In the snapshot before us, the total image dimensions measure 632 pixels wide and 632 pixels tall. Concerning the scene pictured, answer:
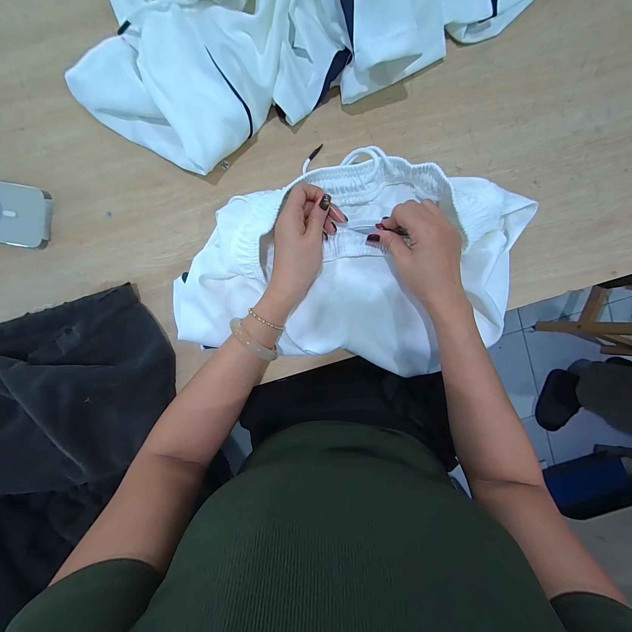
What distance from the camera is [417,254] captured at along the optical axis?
288 millimetres

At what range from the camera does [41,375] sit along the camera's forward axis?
31.1 centimetres

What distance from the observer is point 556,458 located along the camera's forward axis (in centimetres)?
122.2

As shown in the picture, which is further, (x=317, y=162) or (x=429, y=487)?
(x=317, y=162)

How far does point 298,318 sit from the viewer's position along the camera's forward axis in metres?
0.35

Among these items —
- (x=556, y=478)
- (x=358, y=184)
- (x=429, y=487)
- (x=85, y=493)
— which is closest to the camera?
(x=429, y=487)

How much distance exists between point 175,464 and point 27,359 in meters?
0.26

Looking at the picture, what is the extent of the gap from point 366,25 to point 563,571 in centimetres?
51.6

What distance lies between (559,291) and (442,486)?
1.128 feet

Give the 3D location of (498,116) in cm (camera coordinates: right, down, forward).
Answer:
(24.6, -26.8, 36.3)

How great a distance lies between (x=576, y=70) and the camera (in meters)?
0.35

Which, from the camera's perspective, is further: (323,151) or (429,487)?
(323,151)

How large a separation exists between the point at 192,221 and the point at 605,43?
590 mm

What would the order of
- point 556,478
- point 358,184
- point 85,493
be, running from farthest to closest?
point 556,478 > point 85,493 > point 358,184

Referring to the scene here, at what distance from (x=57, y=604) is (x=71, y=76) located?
0.50m

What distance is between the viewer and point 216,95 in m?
0.30

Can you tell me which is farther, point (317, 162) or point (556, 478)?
point (556, 478)

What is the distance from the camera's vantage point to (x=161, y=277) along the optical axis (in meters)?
0.37

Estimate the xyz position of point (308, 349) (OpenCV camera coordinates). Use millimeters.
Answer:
(-9, 42, 332)

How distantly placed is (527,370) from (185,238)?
4.730 ft

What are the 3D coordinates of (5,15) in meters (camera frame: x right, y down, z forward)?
(-0.380, -0.368, 0.330)

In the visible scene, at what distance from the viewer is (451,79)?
0.36 m

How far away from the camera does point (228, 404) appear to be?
0.993 ft
